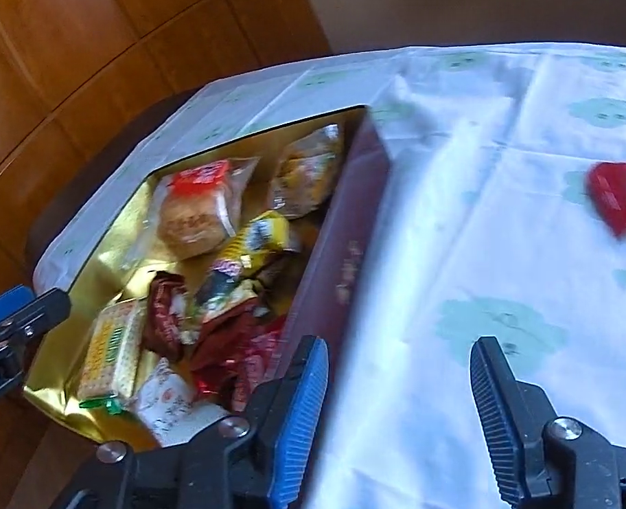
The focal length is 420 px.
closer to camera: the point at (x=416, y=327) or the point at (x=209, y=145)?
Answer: the point at (x=416, y=327)
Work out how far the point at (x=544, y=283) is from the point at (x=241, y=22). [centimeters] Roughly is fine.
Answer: 161 cm
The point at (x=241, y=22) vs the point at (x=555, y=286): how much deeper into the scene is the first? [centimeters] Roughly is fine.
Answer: 126 cm
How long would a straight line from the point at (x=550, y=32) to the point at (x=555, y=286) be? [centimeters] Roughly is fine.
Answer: 130 cm
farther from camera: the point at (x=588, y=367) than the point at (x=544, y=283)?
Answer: no
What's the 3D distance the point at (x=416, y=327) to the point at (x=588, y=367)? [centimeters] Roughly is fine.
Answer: 9 cm
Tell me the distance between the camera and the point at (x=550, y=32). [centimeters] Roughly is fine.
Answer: 107 cm
